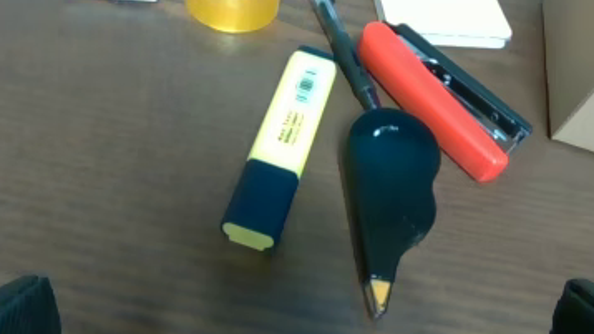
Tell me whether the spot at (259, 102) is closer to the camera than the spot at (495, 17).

Yes.

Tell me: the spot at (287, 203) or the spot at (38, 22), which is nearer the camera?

spot at (287, 203)

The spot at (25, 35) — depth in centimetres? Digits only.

27.1

